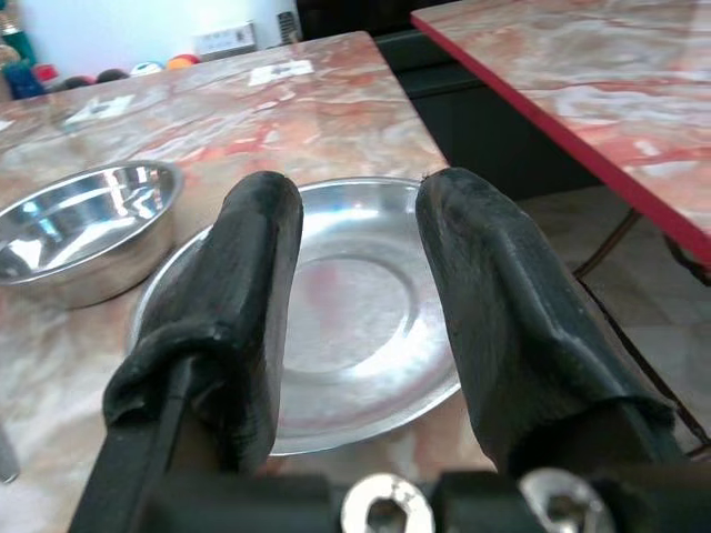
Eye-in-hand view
What is the depth separation between pixel column 517, row 211 and pixel column 353, row 69, the farther of the two? 58.6 cm.
What is the depth separation between pixel column 22, row 272 and pixel column 433, row 154, the farther of the two? 8.1 cm.
What is the depth separation between pixel column 76, row 354 and pixel column 74, row 222, the farther of the two? 8.4 cm.
Estimate how far from the lens pixel column 369, row 355 is. 21.7 cm.
Roughly how far is pixel column 74, row 222 from pixel column 353, row 69 in the actual scene? 46.1 cm.
